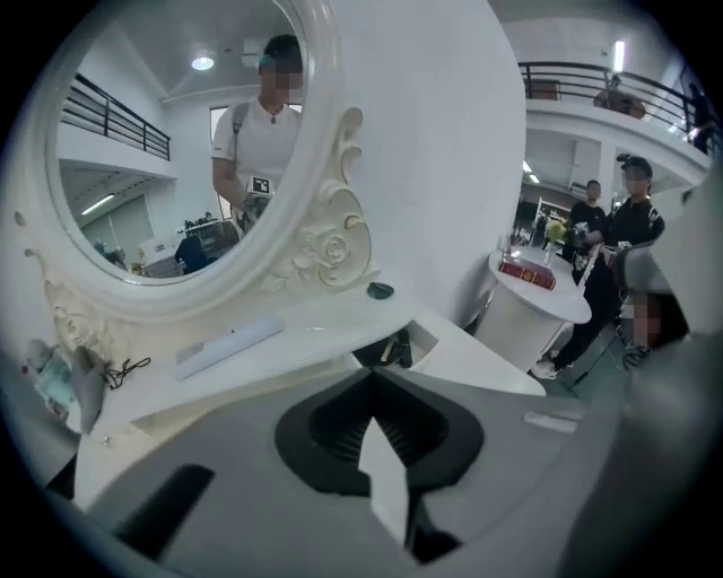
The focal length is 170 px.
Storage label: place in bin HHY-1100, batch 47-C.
Prompt: Check whether the point at (x=257, y=366) lies at a greater depth than the drawer at (x=390, y=351). (yes/no)
Response: no

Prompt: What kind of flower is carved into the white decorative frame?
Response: A rose

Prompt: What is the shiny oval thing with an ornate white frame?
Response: A mirror

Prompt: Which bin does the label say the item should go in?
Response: The label says it should go in bin HHY-1100.

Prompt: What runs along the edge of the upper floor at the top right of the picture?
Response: A dark railing

Prompt: By what amount is the point at (x=325, y=133) deeper than the point at (x=424, y=392) (centimetres)? No need to be exact. Reply in plain English.
Response: by 12 centimeters

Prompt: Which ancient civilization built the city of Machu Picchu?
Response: Machu Picchu was built by the Inca.

